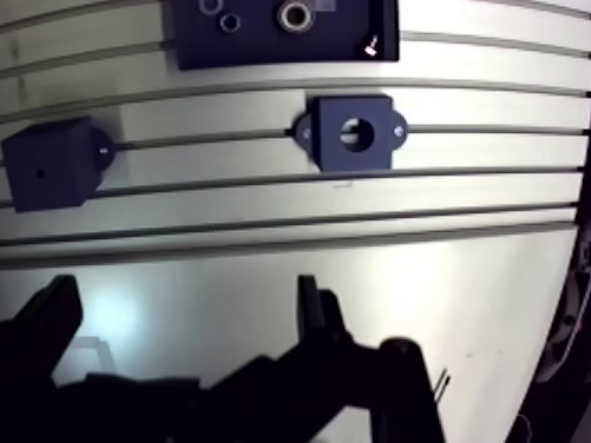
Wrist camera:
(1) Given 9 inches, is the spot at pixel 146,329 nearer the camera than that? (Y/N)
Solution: N
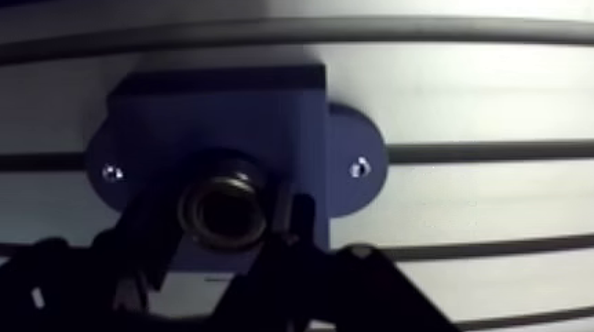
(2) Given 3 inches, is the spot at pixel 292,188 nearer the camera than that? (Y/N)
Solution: N
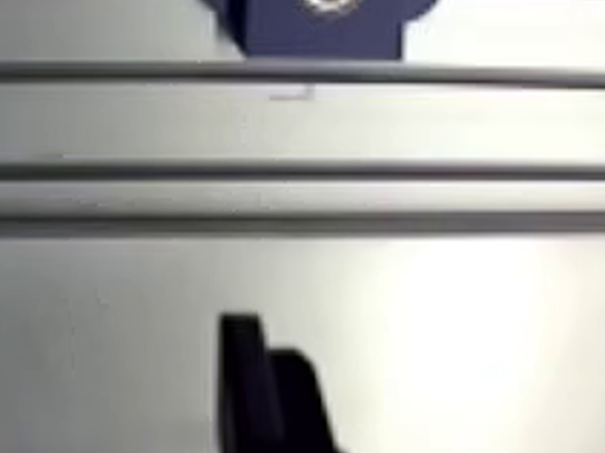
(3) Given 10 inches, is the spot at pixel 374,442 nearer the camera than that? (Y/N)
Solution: N
